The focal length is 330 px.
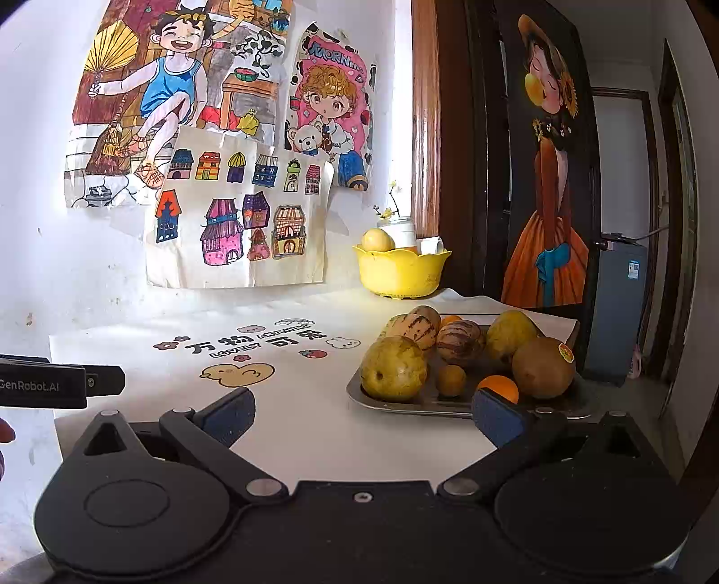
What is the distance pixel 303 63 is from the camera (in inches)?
21.41

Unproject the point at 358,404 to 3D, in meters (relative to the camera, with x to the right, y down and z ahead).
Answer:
(-0.003, 0.066, 0.231)

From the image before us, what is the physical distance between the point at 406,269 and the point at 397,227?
9.1 cm

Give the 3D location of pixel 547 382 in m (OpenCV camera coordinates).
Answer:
(0.141, 0.055, 0.226)

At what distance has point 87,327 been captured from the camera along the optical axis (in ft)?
1.183

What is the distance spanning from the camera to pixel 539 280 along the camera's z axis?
3.535 ft

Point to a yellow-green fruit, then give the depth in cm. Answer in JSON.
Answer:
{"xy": [393, 369], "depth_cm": 23.5}

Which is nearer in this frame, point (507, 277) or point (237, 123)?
point (237, 123)

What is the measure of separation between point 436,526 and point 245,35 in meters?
0.701

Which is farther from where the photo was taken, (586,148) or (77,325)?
(586,148)

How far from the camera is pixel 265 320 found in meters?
0.483

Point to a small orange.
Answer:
(499, 387)

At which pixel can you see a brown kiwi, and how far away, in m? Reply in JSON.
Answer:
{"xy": [543, 367], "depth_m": 0.229}

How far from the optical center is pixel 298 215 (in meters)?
0.623

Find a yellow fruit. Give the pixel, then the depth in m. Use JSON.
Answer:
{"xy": [378, 241], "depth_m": 0.626}

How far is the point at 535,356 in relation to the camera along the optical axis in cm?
23.9

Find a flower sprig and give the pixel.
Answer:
(386, 214)

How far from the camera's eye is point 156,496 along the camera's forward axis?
0.046 m

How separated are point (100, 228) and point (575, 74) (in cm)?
179.4

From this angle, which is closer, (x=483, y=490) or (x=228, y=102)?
(x=483, y=490)

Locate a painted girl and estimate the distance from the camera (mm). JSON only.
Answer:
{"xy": [548, 180], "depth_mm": 1012}

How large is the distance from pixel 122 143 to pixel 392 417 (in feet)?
1.645

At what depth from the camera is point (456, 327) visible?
320mm
